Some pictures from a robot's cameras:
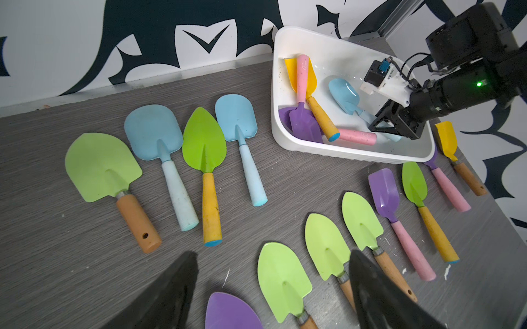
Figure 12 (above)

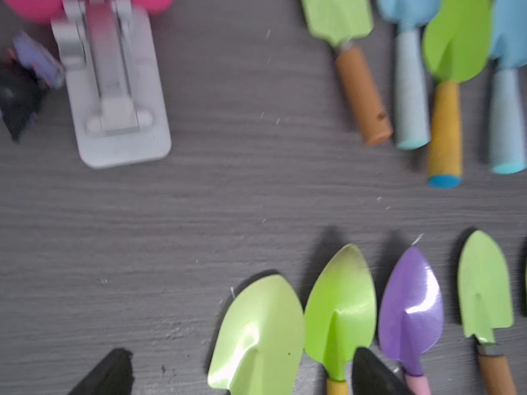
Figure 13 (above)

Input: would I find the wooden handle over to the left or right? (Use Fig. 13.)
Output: Right
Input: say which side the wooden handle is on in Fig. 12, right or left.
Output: Left
